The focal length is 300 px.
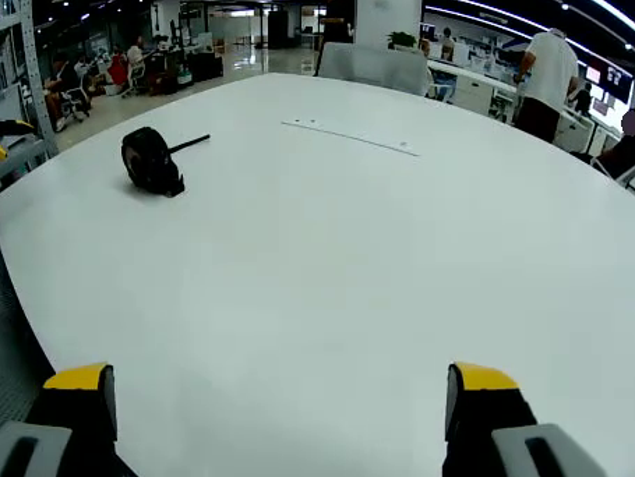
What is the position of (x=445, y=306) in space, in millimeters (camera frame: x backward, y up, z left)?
(-258, -64, -124)

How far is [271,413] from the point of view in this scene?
175 millimetres

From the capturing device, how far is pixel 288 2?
4.867 meters

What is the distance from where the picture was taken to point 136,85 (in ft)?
12.040

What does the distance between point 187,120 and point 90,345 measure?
59.1 cm

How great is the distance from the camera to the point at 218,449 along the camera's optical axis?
0.149 meters

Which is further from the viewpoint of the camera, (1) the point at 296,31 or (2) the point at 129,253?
(1) the point at 296,31

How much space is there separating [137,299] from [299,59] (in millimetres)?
5802

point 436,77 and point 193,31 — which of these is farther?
point 193,31

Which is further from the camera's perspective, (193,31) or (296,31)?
(296,31)

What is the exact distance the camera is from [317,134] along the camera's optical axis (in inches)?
22.08

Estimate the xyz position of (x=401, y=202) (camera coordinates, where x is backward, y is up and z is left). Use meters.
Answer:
(-0.386, 0.047, -0.114)

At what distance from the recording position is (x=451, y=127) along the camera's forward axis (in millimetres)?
705

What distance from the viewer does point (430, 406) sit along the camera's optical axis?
0.600 ft

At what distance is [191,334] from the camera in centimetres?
21.6

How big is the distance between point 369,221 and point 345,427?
23.7 cm

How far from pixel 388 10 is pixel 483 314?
20.093ft

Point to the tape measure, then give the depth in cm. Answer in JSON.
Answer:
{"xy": [151, 159], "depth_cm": 33.5}
